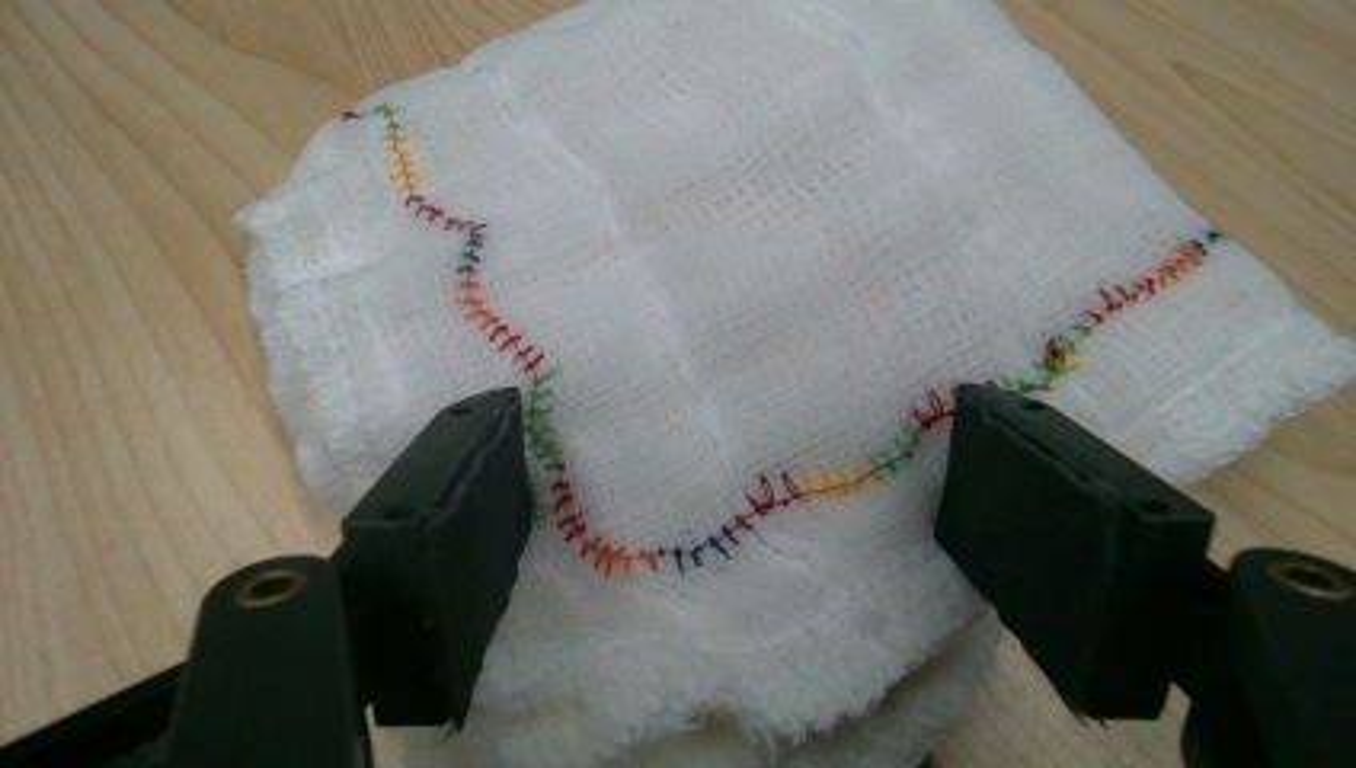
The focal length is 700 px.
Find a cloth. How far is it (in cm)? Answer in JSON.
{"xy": [727, 219], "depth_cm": 10.2}
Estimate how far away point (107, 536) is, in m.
0.110
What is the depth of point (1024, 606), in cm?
7.2
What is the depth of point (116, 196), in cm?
14.4
